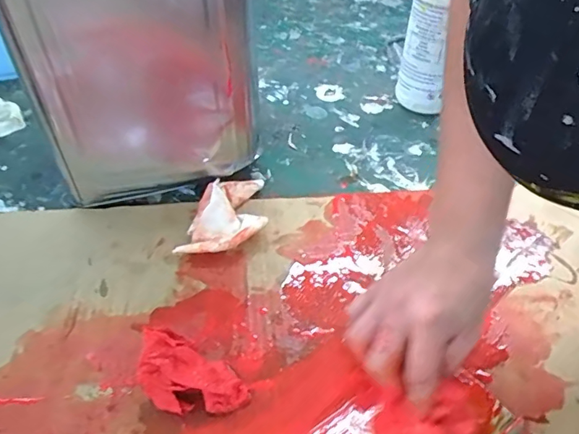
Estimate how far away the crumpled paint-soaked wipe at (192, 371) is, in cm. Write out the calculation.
Edges: (142, 332), (250, 397)
Physical span ≈ 10.3 cm
Apparent span = √((250 - 142)² + (397 - 332)²) = 126 px
Focal length ≈ 480 px
Depth = focal length · physical span / apparent span = 480 · 10.3 / 126 = 39.2 cm
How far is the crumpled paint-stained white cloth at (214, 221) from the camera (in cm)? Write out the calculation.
Edges: (172, 252), (263, 181)
Physical span ≈ 12.8 cm
Apparent span = √((263 - 172)² + (252 - 181)²) = 115 px
Depth = focal length · physical span / apparent span = 480 · 12.8 / 115 = 53.4 cm
